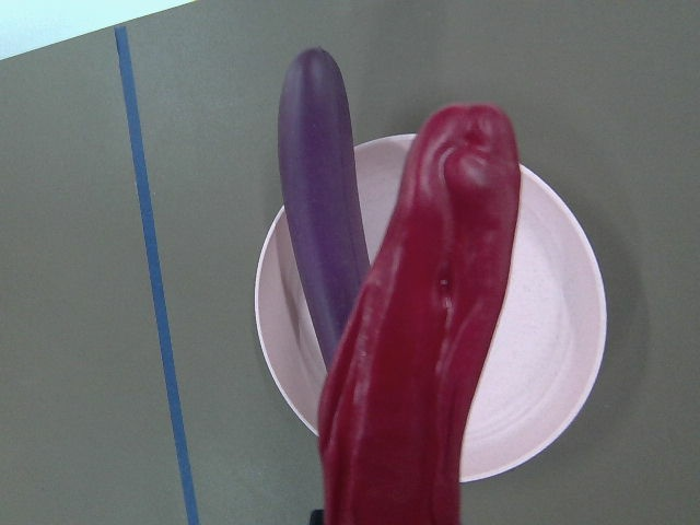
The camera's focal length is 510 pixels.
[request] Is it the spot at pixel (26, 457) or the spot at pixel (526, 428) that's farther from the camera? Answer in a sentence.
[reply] Between the spot at pixel (26, 457) and the spot at pixel (526, 428), the one lying at greater depth is the spot at pixel (26, 457).
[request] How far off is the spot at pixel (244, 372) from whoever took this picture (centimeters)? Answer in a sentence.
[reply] Seen from the camera, the spot at pixel (244, 372) lies at a depth of 36.5 cm.
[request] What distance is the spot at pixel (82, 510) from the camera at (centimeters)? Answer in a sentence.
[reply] The spot at pixel (82, 510) has a depth from the camera of 43.0 cm.
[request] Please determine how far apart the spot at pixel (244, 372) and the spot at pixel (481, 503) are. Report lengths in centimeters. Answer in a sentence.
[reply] The vector from the spot at pixel (244, 372) to the spot at pixel (481, 503) has a length of 18.1 cm.
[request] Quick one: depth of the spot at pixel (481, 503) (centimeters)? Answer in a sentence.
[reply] The photo places the spot at pixel (481, 503) at a depth of 32.0 cm.
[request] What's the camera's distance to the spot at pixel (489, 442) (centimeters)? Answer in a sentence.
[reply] In this image, the depth of the spot at pixel (489, 442) is roughly 30.0 cm.
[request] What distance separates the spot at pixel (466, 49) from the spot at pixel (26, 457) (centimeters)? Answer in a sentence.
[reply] Going straight from the spot at pixel (466, 49) to the spot at pixel (26, 457) covers 48.4 cm.
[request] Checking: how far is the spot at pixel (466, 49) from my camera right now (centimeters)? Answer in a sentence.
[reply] The distance from the camera to the spot at pixel (466, 49) is 29.3 cm.
